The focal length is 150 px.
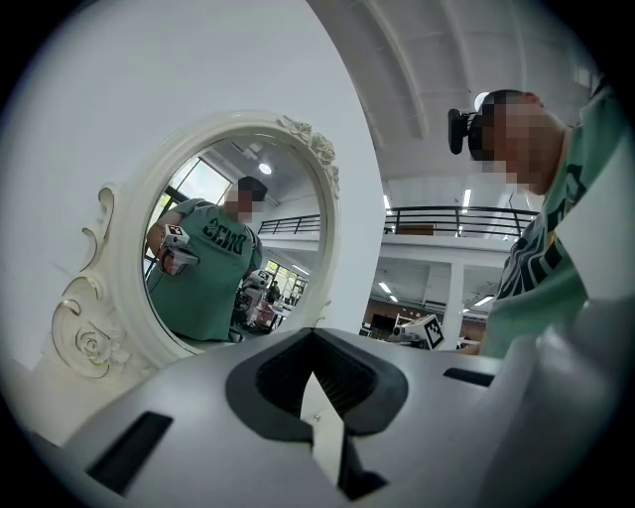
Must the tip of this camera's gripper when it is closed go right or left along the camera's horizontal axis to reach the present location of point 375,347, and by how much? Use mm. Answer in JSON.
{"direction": "right", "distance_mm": 25}

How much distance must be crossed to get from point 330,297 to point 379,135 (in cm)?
470.5

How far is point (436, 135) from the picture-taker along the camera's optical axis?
2612 millimetres

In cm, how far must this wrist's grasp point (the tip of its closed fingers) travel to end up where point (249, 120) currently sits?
36.9

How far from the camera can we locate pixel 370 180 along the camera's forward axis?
2.707 ft

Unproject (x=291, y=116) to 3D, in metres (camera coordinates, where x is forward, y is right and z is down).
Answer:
(0.294, -0.063, -0.346)

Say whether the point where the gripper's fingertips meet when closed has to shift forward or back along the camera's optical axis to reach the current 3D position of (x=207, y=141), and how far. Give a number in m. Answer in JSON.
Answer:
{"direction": "forward", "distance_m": 0.073}

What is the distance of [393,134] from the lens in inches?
122.80

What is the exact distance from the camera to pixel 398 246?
2715 millimetres

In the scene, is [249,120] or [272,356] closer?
[272,356]

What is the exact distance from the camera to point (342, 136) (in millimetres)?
521

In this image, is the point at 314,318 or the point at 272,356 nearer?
the point at 272,356

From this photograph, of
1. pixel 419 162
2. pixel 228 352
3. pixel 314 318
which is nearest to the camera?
pixel 228 352

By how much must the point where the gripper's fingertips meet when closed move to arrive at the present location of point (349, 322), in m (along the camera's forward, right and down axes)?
(0.608, 0.163, 0.299)

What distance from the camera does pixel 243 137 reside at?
0.799ft

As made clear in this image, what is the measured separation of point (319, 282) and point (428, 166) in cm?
486.6

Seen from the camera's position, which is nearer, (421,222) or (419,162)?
(421,222)

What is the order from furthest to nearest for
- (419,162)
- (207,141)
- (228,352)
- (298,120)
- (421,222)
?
(419,162) → (421,222) → (298,120) → (207,141) → (228,352)

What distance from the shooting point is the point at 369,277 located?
91.9 centimetres

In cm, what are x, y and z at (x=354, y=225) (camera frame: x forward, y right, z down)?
(64.1, 16.9, -12.6)

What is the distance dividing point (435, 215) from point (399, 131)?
2.472 m

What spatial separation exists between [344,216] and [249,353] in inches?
21.37

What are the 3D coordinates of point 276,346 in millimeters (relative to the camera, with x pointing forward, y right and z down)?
(77, -23, 54)

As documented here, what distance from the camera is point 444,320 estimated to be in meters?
1.702

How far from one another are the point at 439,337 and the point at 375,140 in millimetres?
4842

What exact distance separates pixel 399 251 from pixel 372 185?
2.231 m

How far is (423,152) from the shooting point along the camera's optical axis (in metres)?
3.074
